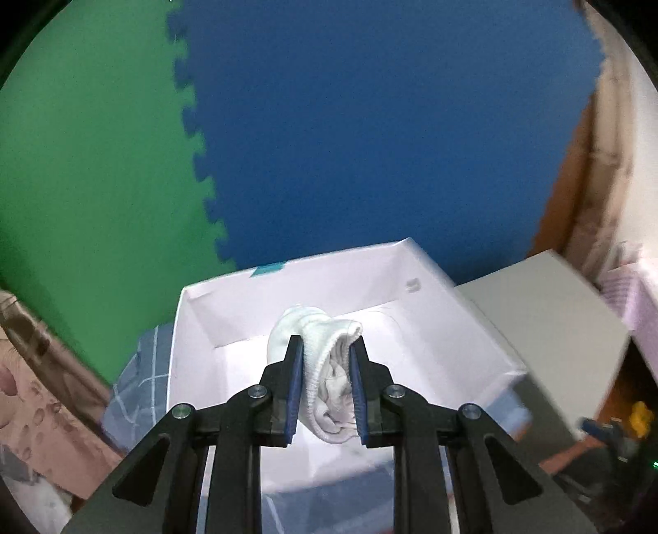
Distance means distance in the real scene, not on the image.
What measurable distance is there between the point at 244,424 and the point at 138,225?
1.263ft

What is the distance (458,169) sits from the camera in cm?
41.9

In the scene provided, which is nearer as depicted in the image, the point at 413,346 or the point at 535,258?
the point at 413,346

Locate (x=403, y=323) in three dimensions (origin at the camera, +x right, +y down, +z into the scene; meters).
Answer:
(0.107, 0.062, 0.342)

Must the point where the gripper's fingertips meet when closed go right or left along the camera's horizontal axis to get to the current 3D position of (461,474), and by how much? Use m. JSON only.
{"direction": "right", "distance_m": 0.040}

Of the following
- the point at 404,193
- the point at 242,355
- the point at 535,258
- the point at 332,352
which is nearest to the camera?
the point at 332,352

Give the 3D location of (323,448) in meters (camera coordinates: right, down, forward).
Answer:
(-0.004, 0.181, 0.225)

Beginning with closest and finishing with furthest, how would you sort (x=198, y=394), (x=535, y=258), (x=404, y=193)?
(x=198, y=394)
(x=404, y=193)
(x=535, y=258)

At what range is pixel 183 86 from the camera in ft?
0.68

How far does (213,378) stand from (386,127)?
0.43 m

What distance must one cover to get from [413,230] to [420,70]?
0.31m

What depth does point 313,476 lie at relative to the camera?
20.0cm

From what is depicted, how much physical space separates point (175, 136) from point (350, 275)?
0.30m

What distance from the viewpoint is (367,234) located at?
1.497 ft

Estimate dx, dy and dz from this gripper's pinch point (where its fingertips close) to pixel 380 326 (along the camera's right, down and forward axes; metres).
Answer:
(0.074, 0.032, 0.214)

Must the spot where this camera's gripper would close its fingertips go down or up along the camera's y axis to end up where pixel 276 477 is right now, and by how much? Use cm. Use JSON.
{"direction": "down", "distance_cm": 17.2}

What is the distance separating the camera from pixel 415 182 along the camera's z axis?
0.41 metres

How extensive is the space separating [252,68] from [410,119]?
0.25m

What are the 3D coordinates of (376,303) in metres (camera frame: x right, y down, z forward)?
(0.071, 0.036, 0.361)

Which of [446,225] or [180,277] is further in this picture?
[446,225]

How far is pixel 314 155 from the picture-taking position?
1.099 ft

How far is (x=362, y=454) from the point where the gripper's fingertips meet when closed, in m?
0.18

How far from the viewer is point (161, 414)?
0.24 metres

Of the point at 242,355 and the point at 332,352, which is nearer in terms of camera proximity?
the point at 332,352

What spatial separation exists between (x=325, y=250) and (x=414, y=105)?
0.30 m

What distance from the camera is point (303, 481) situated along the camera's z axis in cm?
19.6

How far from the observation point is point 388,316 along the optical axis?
35.5 centimetres
